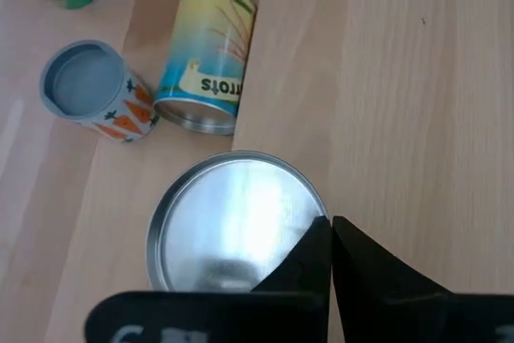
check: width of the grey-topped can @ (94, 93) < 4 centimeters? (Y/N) N
